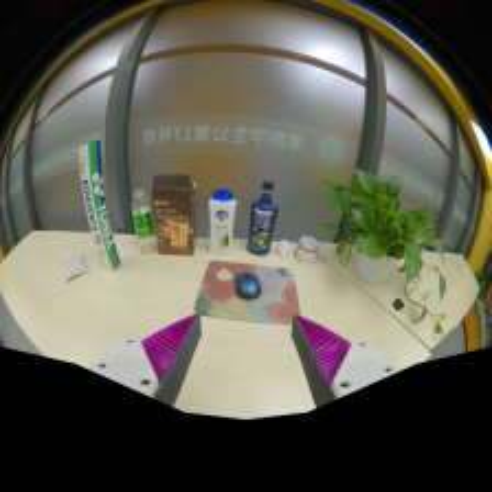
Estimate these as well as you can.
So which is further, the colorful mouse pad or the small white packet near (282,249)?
Probably the small white packet.
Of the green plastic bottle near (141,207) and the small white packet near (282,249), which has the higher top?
The green plastic bottle is taller.
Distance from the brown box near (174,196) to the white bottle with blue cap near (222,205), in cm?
Around 13.7 cm, point to point.
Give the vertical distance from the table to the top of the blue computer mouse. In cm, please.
It reaches 3.9 cm.
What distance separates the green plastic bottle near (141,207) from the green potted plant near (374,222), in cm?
Roughly 67.7 cm in a straight line.
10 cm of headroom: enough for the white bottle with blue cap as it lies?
no
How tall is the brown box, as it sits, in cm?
It stands 24.3 cm high.
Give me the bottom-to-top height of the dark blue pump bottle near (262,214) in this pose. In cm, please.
It's 19.1 cm tall.
